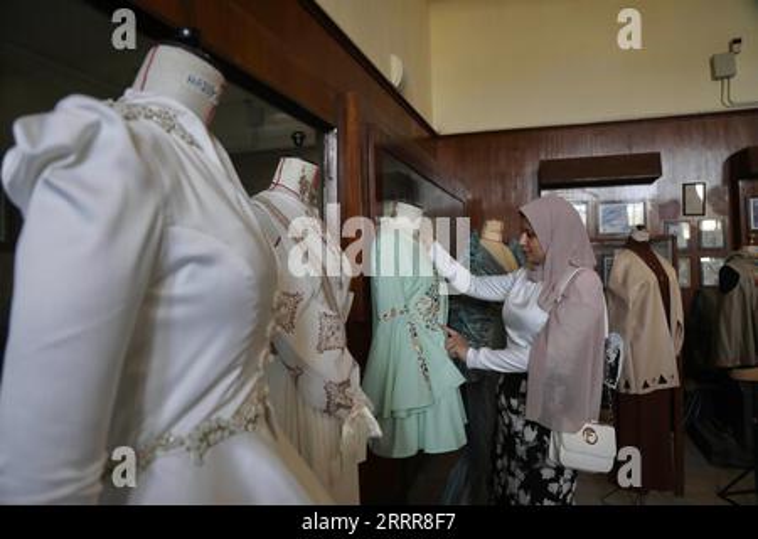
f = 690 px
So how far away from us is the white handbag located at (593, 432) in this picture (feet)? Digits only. 7.4
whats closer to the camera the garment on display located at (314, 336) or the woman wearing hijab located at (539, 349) garment on display
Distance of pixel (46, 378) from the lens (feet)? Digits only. 3.5
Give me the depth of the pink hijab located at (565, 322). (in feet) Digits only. 7.5
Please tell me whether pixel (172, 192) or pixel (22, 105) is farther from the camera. pixel (22, 105)
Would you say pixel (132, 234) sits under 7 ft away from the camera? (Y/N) Y
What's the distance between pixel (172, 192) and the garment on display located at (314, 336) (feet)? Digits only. 2.1
